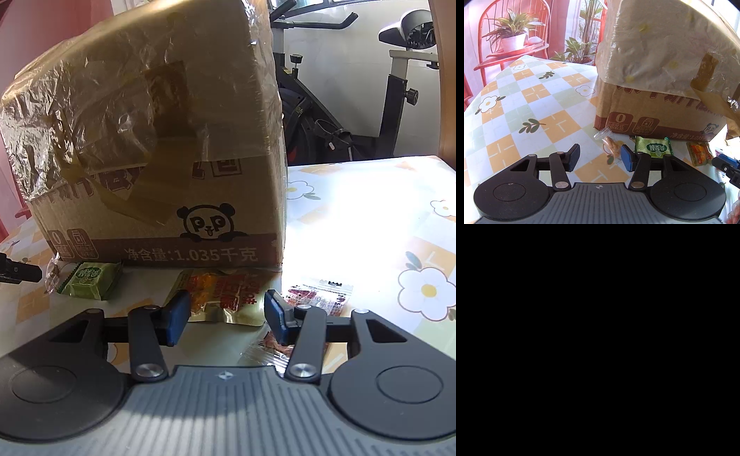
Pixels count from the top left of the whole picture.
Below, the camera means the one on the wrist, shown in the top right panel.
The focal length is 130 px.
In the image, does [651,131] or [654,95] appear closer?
[654,95]

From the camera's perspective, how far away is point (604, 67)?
0.138 m

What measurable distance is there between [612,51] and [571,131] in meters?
0.139

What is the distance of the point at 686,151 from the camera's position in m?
0.209

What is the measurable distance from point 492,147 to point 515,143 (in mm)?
47

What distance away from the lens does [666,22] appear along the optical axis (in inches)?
3.34

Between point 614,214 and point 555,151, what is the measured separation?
0.154 m

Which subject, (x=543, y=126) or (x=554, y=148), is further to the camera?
(x=543, y=126)

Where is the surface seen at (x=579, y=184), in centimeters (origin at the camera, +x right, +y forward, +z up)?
(-1.0, 6.0, -3.5)

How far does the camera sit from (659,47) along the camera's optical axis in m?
0.105

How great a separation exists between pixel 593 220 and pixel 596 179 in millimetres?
129

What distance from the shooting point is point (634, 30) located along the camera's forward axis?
3.84 inches

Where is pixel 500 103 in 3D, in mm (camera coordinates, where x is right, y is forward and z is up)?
(-214, 219, 29)

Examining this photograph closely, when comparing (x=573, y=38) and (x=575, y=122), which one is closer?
(x=575, y=122)

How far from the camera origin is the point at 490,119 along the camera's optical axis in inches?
7.34

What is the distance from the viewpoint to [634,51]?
0.373 ft

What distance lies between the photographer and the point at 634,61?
0.122 metres
